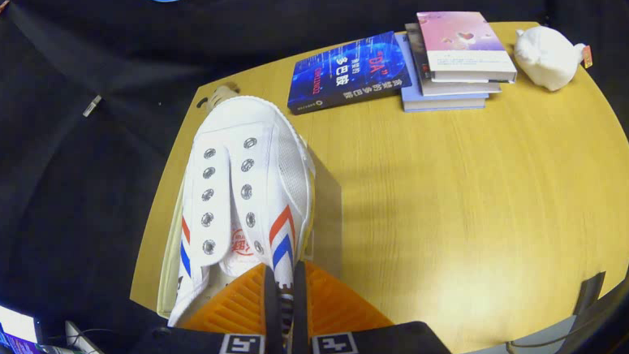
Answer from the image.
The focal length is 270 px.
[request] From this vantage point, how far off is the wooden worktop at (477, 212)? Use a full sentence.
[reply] From the lens, the wooden worktop at (477, 212) is about 347 millimetres away.
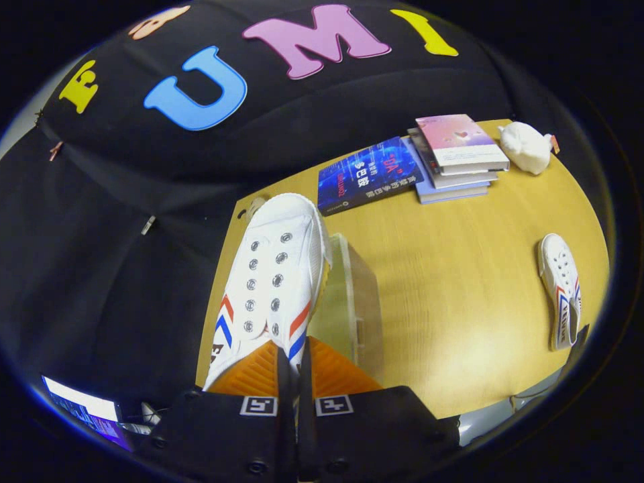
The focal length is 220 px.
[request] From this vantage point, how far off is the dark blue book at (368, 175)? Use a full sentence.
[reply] From the lens, the dark blue book at (368, 175) is about 490 millimetres away.
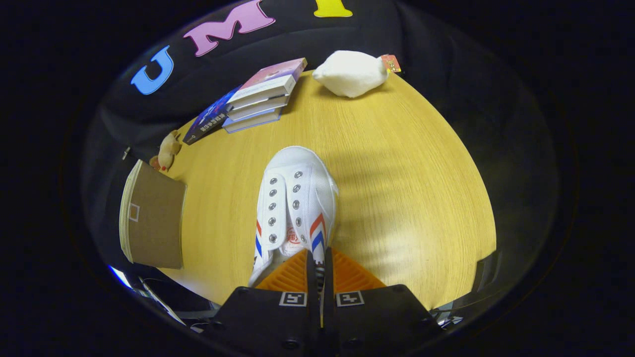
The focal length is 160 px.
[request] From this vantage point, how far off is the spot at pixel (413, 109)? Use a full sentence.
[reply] From the lens, the spot at pixel (413, 109) is about 271 millimetres away.
